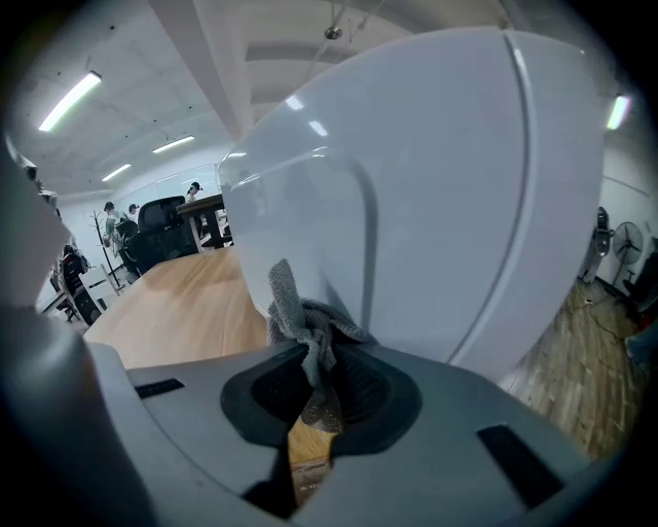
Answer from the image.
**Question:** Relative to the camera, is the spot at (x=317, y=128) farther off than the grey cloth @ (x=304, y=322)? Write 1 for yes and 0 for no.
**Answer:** 0

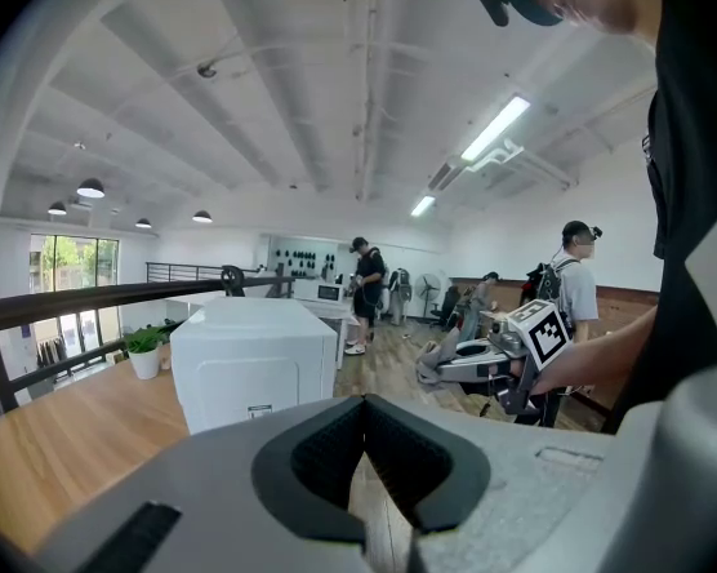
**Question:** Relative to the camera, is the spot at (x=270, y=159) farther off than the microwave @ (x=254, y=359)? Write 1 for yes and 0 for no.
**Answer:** 1

